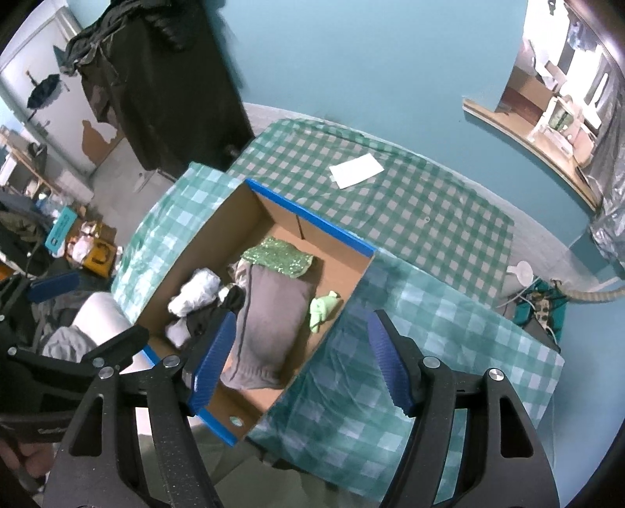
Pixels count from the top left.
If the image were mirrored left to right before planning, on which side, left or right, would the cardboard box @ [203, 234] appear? Right.
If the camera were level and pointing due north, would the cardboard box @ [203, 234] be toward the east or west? West.
